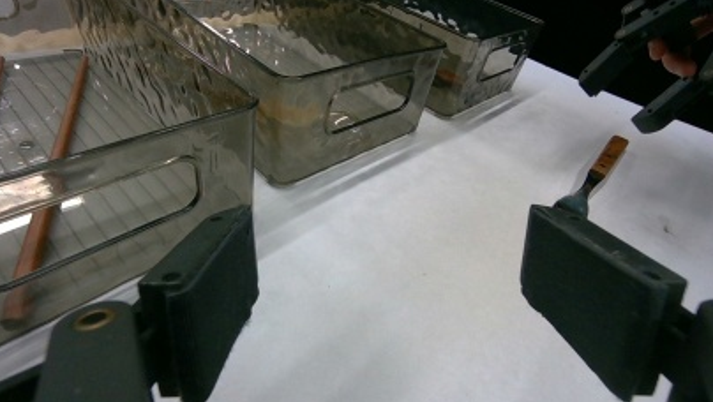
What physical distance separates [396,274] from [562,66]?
58.8 centimetres

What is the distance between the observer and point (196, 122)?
154 mm

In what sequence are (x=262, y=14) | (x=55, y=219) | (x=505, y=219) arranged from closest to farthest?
(x=55, y=219) → (x=505, y=219) → (x=262, y=14)

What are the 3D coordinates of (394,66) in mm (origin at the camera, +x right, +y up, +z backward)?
(25, 89, -251)

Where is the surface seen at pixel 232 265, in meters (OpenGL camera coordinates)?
(-0.027, -0.014, -0.084)

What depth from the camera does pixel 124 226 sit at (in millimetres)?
200

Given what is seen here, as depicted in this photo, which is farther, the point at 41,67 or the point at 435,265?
the point at 41,67

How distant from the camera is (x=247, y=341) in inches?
6.63

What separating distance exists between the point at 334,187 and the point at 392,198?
40mm

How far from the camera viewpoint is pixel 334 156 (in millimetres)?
264

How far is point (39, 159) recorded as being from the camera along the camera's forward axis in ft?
0.74

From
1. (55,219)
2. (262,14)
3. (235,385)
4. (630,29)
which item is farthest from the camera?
(262,14)

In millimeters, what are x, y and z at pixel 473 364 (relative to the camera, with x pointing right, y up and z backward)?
(55, -77, -179)

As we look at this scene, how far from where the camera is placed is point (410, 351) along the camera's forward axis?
0.18 m

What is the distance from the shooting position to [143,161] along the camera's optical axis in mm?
145

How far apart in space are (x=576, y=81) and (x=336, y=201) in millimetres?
439

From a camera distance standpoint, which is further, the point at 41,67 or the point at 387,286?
the point at 41,67

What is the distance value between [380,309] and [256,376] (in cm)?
6.6

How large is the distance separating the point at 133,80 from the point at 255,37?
0.608 feet

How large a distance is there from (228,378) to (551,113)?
16.15 inches

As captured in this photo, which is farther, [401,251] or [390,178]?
[390,178]

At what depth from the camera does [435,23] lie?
323 millimetres

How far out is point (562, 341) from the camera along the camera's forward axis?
19.7cm
